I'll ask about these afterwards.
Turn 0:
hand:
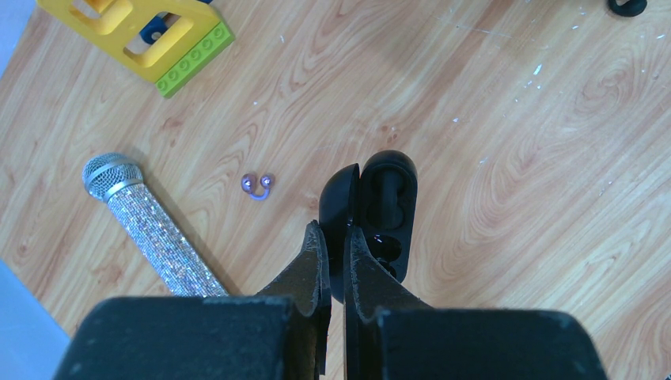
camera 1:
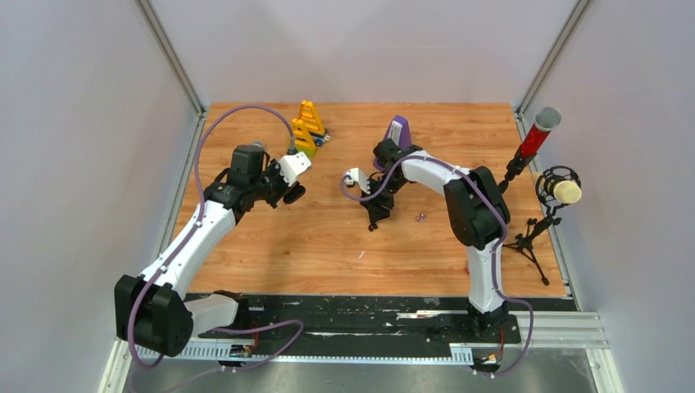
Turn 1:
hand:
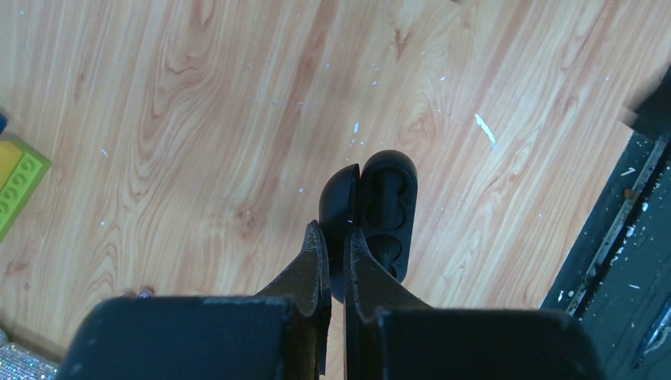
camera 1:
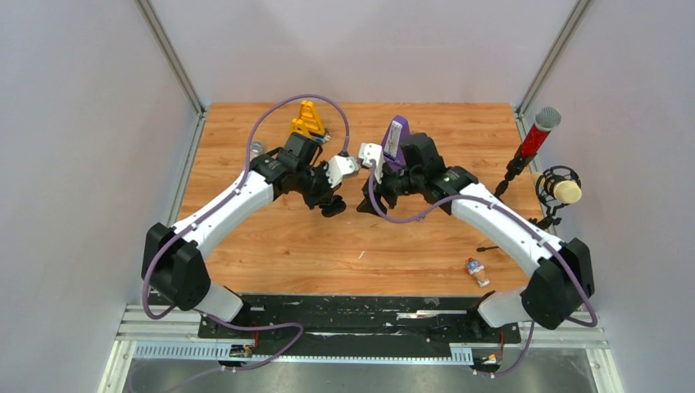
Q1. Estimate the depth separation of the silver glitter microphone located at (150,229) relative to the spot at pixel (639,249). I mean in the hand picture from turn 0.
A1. 0.074 m

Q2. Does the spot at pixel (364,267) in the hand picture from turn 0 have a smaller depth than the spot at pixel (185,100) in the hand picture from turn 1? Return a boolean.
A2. true

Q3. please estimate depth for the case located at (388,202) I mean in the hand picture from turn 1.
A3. 0.137 m

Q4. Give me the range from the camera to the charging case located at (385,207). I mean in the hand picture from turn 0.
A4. 0.137 m

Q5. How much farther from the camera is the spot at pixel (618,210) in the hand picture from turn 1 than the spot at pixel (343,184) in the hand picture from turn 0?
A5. 0.164 m

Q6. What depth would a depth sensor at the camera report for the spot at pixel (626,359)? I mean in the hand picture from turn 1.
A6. 0.306 m

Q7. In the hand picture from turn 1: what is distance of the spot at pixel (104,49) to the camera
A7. 0.279 m

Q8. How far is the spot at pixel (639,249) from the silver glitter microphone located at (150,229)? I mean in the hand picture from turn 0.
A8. 0.406 m

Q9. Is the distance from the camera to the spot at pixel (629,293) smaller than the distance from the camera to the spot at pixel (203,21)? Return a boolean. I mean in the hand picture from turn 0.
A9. true

